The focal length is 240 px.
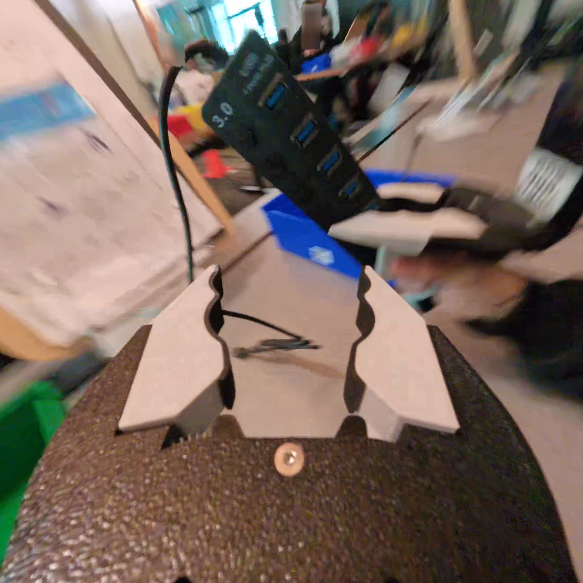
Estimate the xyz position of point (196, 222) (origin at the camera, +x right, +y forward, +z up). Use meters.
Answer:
(-0.161, 0.414, 0.116)

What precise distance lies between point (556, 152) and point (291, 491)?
24.9 centimetres

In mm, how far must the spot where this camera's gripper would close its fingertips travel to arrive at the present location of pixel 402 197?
114

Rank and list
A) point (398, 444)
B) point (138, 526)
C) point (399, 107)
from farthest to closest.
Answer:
1. point (399, 107)
2. point (398, 444)
3. point (138, 526)

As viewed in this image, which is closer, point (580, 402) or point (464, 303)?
point (580, 402)

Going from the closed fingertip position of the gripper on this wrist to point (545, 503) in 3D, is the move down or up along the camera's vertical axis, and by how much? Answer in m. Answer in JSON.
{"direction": "down", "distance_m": 0.056}

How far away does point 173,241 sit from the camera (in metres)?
0.390

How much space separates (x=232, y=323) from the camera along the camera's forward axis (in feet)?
1.387

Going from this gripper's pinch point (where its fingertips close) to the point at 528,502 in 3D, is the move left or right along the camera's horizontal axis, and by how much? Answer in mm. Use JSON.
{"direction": "right", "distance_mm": 46}

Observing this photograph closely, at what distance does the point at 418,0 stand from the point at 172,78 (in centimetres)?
708.3

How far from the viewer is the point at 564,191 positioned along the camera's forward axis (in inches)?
6.47

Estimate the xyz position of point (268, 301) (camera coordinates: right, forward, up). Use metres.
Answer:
(-0.042, 0.446, -0.017)

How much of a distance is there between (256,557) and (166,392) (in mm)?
43

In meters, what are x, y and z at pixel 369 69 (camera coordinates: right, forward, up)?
(0.913, 2.867, 2.596)

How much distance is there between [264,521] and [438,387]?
0.055 meters

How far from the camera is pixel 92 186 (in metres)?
0.336

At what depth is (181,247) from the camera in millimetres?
395

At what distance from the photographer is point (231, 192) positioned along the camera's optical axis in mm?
2845

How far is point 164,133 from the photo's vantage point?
158mm

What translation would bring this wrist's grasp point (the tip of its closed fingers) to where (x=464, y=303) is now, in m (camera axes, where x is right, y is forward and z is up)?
(0.245, 0.195, -0.032)

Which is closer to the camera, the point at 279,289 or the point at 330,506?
the point at 330,506

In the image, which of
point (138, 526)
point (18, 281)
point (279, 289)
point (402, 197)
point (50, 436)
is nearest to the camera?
point (138, 526)

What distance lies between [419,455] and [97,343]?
0.556m

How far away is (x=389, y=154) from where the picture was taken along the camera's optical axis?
2.686 feet

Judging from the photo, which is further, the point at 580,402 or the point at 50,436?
the point at 580,402

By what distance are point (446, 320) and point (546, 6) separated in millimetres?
3141

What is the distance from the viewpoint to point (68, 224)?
1.050 ft
